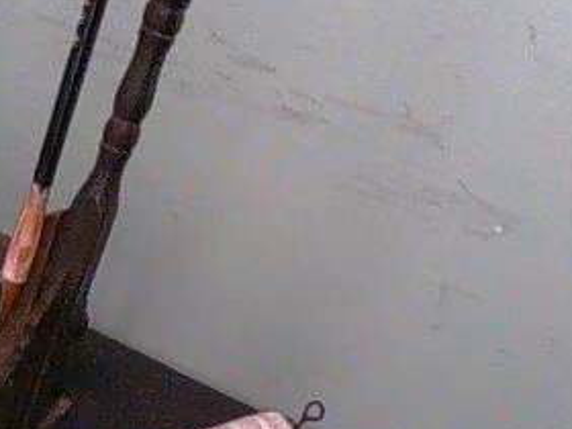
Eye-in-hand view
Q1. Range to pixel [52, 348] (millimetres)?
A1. Close to 297 millimetres.

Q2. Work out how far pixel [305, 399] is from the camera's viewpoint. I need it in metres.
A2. 0.463 metres or so.

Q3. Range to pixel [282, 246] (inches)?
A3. Somewhere near 17.6 inches.

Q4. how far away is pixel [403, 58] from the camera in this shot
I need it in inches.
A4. That's 16.3 inches.

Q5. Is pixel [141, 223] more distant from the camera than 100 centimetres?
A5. No

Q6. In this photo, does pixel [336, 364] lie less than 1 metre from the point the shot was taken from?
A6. Yes

